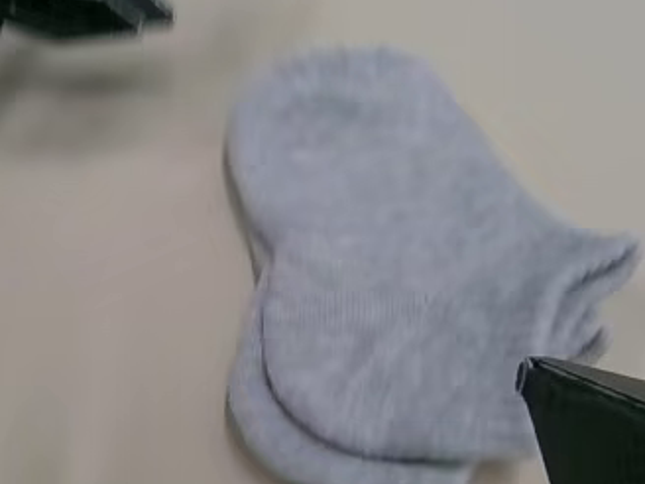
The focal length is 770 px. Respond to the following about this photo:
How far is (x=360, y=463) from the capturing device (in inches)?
6.65

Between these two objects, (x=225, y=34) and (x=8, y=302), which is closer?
(x=8, y=302)

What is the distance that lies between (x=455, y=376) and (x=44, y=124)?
20.5 centimetres

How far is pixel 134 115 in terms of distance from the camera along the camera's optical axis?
0.989 feet

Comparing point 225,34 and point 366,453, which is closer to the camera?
point 366,453

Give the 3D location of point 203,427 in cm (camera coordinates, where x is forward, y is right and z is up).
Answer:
(18.2, -2.9, -4.5)

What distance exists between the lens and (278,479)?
0.555ft

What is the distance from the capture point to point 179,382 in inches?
7.62

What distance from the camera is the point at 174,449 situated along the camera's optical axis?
178 millimetres

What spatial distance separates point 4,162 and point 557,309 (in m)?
0.208

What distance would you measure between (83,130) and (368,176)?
0.119 meters

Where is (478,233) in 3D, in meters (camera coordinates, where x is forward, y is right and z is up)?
(0.223, 0.042, 0.002)

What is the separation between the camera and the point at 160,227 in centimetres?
24.6

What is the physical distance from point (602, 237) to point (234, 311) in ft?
0.319

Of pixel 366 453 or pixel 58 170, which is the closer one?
pixel 366 453

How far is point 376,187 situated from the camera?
0.809ft

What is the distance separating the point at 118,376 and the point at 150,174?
0.093 m

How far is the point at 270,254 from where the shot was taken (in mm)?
228

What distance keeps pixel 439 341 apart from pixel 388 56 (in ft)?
0.481

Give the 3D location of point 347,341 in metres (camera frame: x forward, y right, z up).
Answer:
(0.197, 0.006, -0.025)

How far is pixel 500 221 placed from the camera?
0.742 ft
